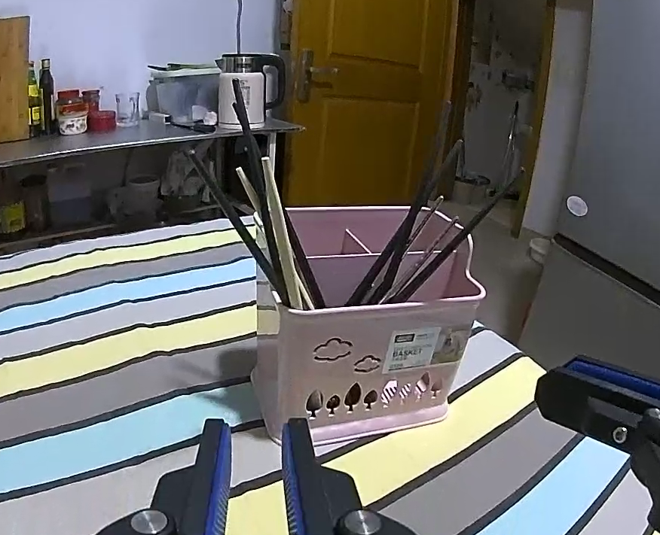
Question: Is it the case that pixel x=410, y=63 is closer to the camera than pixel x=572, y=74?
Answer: yes

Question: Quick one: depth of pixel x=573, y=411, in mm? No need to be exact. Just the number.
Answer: 135

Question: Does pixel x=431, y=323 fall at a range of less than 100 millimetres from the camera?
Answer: no

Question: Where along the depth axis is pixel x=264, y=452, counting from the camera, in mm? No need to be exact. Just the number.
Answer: 295

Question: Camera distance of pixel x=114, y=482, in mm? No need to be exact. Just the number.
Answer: 248

